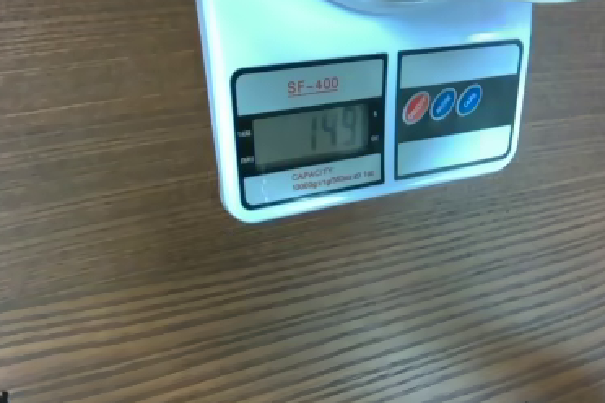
### How wide should I open the fingers to get around the display?
0.018 metres

### depth from camera for the scale
0.213 metres

### So how far is the display at (321, 134) from the scale at (366, 72)?
0.031 metres

